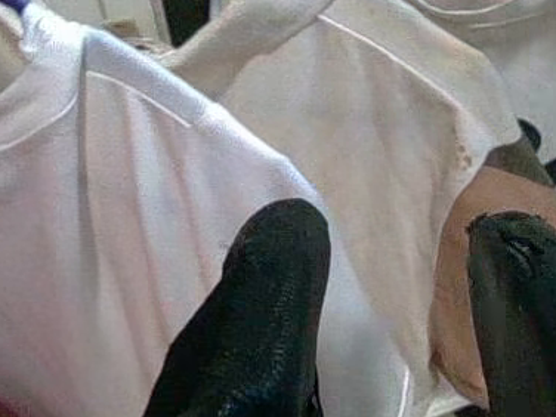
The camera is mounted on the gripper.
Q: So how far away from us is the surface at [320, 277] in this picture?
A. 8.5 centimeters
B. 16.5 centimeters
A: A.
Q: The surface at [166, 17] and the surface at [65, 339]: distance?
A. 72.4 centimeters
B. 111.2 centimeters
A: A.
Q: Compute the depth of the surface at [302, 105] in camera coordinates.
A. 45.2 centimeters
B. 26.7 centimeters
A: B.
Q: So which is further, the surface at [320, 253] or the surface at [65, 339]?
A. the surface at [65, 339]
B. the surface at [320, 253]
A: A.
